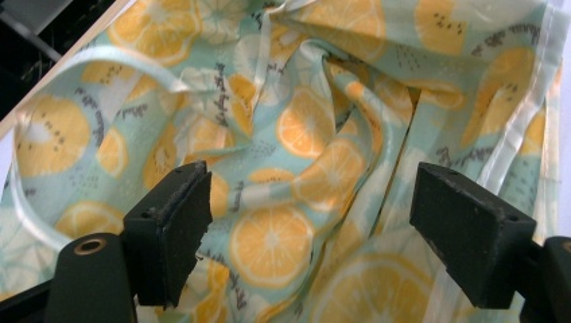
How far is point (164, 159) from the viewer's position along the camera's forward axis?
7.36 inches

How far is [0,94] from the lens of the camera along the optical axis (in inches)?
44.08

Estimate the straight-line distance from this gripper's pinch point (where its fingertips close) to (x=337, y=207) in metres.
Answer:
0.060

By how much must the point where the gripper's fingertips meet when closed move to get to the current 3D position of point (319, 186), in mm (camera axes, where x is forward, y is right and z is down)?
(55, 10, 7)

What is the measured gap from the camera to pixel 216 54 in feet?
0.592

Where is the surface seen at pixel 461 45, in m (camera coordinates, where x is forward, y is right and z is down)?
(0.125, 0.076, -0.051)

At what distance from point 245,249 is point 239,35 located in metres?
0.136

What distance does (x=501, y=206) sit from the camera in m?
0.066

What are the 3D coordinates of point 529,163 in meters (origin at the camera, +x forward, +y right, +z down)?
(0.098, 0.082, 0.001)

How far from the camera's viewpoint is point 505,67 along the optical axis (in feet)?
0.389

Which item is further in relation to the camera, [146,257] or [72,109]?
[72,109]

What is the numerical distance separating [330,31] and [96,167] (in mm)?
142

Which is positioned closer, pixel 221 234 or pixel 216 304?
pixel 216 304

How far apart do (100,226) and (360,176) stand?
0.137 meters

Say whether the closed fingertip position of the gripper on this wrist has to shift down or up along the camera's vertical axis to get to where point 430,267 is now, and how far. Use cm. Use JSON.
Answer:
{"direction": "down", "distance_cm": 2.8}

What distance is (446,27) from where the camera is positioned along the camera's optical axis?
124 mm

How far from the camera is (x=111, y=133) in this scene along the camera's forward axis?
0.485 ft

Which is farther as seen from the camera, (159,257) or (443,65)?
(443,65)

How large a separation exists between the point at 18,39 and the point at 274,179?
1555 mm

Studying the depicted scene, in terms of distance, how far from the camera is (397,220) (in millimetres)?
141

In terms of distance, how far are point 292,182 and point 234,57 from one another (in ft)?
0.305

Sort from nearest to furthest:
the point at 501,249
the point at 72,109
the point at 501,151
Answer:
1. the point at 501,249
2. the point at 501,151
3. the point at 72,109

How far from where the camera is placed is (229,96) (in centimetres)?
16.9

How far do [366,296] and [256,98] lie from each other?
0.485 ft

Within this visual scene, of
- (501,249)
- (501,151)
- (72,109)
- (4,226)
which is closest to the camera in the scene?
(501,249)

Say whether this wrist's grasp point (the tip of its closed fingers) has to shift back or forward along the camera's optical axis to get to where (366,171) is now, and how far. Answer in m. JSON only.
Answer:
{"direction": "forward", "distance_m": 0.045}

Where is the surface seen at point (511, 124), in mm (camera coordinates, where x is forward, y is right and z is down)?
(102, 79, -13)
